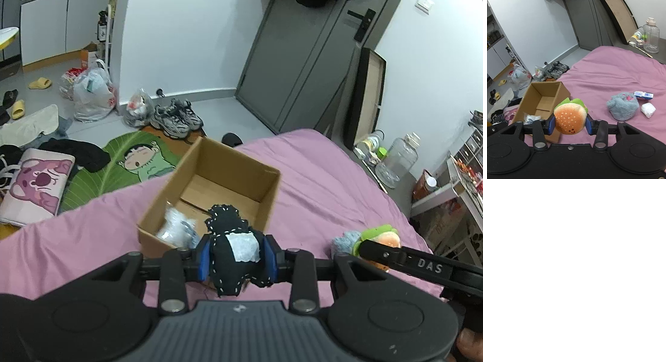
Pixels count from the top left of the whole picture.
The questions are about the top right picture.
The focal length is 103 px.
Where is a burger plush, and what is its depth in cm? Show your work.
Location: (570, 120)
Endpoints: (554, 115), (586, 117)
Apparent span = √((586 - 554)² + (117 - 115)²) = 32 px
Real span ≈ 3.9 cm
Depth = focal length · real span / apparent span = 103 · 3.9 / 32 = 12.6 cm
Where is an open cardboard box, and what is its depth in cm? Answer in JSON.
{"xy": [545, 95], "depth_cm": 45.6}
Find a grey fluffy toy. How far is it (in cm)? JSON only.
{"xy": [622, 107], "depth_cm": 26.3}
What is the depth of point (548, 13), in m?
1.055
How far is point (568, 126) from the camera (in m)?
0.117
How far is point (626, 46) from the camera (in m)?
0.596
